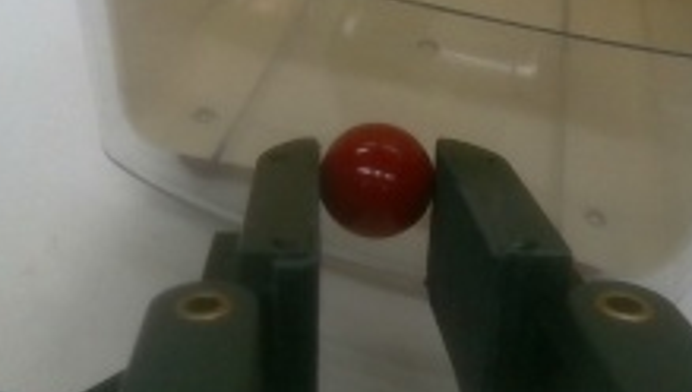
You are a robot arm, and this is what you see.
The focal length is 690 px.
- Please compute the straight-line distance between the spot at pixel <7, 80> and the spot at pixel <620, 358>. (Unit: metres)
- Approximately 0.185 m.
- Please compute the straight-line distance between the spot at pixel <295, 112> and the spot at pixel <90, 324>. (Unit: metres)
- Approximately 0.070 m.
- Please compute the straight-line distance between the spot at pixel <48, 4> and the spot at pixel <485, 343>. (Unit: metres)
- Approximately 0.201 m.
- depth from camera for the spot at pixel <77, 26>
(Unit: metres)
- Approximately 0.214 m.
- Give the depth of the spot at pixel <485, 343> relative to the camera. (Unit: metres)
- Approximately 0.076 m.
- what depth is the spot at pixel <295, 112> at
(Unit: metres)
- Approximately 0.174 m.
